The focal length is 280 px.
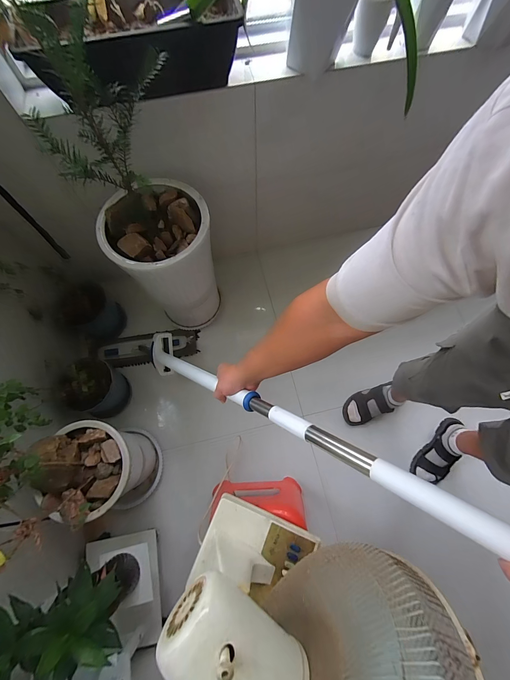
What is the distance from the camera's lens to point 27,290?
2.870 feet

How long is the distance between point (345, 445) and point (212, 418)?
2.736 ft

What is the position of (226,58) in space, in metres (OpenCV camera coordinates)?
(-0.064, -0.636, 0.638)

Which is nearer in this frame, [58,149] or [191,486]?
[58,149]

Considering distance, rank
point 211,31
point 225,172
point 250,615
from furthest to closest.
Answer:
point 225,172 → point 211,31 → point 250,615

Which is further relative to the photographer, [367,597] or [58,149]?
[58,149]

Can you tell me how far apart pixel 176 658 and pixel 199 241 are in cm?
76.9

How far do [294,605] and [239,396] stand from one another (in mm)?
324

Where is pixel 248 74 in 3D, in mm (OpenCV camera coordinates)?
(-18, -700, 744)

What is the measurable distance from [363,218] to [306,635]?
4.666 feet

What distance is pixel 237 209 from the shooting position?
1.194 meters

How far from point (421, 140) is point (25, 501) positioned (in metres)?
1.573

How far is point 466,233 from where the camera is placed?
192 mm

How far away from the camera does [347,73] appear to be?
740 mm

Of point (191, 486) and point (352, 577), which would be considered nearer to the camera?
point (352, 577)

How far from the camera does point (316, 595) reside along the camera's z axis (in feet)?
1.308

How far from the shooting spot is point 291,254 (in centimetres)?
147.9

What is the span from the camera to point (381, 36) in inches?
27.81

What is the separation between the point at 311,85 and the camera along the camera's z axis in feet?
2.480

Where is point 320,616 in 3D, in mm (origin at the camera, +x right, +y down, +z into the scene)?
(86, 363, 371)

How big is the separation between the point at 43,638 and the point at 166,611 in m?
0.539

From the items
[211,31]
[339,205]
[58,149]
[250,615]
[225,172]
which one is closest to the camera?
[250,615]

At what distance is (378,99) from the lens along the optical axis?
0.827 metres
